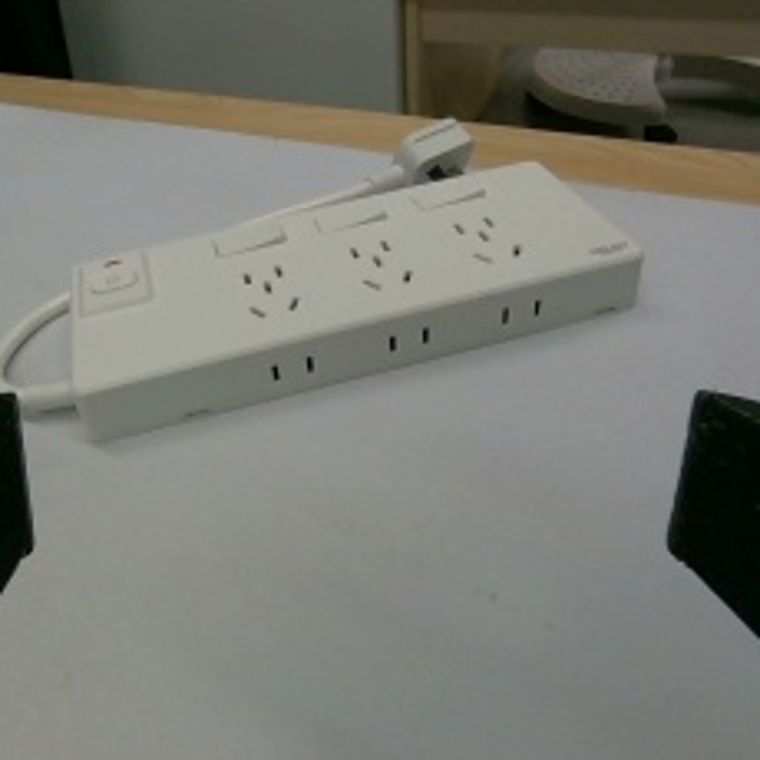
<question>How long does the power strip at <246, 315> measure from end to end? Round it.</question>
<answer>21 centimetres</answer>
